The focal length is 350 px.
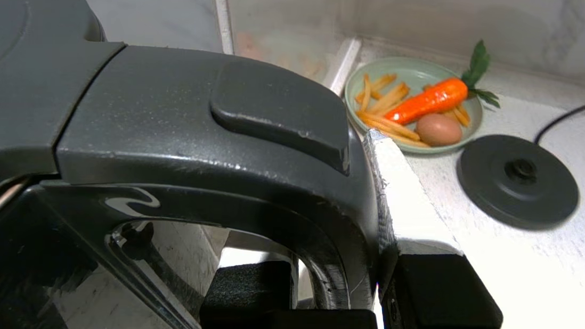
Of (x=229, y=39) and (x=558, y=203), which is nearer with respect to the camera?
(x=229, y=39)

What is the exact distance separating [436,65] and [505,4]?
0.12 metres

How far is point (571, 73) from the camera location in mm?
502

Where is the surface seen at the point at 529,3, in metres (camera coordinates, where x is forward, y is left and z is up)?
(0.459, -0.318, 0.217)

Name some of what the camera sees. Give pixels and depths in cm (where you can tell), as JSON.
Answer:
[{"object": "electric kettle", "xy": [170, 126]}, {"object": "base disc", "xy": [517, 180], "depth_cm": 42.0}, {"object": "green dish", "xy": [420, 74], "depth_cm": 55.4}]

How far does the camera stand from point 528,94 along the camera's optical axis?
0.53 meters

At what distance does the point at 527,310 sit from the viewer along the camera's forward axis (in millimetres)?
344

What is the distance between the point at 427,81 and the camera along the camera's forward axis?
546 millimetres

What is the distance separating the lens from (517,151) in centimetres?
44.8

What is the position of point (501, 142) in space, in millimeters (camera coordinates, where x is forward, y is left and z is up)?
(458, -278, 29)

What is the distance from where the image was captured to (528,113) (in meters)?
0.52

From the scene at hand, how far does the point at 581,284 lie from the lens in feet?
1.18

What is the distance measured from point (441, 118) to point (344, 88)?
14.1cm

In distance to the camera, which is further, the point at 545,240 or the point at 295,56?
the point at 545,240

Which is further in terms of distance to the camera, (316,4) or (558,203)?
(558,203)

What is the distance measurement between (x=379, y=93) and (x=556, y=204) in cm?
26.7

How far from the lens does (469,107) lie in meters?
0.50

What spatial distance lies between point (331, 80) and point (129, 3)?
13.49 inches
